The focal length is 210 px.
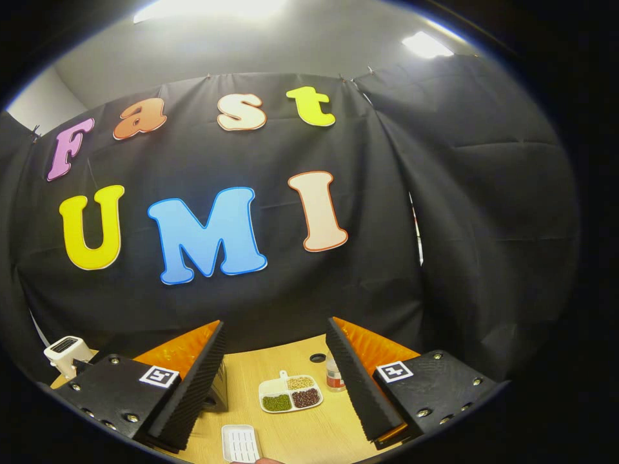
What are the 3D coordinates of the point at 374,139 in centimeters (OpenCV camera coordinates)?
(28.2, -42.2, 73.9)

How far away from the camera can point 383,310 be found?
2.409ft

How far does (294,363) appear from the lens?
52.0cm

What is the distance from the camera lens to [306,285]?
2.162 feet

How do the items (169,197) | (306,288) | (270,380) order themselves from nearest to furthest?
(270,380), (169,197), (306,288)

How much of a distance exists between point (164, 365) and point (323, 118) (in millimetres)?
894

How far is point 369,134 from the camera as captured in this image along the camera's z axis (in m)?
0.739

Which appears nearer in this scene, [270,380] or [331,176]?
[270,380]

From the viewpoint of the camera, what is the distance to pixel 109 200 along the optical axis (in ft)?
1.401

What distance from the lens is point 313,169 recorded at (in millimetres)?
683

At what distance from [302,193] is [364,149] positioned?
34.1 cm

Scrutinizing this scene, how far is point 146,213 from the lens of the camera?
48.7 centimetres

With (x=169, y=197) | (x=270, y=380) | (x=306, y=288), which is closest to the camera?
(x=270, y=380)

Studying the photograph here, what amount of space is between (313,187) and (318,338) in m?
0.605

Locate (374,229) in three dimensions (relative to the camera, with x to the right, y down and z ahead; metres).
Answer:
(0.237, -0.010, 0.725)

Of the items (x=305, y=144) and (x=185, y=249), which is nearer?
(x=185, y=249)

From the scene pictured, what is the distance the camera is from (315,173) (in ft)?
2.244

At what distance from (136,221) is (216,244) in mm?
287

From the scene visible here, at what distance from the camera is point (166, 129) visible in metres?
0.507

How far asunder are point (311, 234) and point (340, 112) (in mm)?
609

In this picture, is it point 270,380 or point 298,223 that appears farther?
point 298,223

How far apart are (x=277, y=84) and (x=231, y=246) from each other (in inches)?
31.11

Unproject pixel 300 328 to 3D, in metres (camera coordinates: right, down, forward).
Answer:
(-0.019, 0.382, 0.651)
